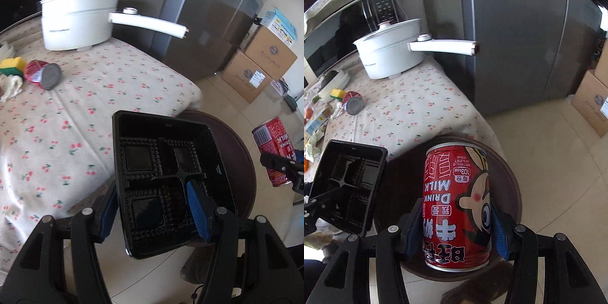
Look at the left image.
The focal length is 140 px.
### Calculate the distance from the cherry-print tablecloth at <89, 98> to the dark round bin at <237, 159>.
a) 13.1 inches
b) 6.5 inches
a)

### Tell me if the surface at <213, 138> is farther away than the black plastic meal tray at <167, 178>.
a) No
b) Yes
b)

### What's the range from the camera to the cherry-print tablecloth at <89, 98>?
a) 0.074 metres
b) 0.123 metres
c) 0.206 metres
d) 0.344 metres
c)

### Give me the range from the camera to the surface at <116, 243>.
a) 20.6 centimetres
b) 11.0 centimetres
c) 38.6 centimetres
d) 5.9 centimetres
c)

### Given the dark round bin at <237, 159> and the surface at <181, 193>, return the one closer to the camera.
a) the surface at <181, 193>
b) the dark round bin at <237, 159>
a)

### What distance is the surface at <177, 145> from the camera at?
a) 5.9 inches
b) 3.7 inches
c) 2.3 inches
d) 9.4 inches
a)

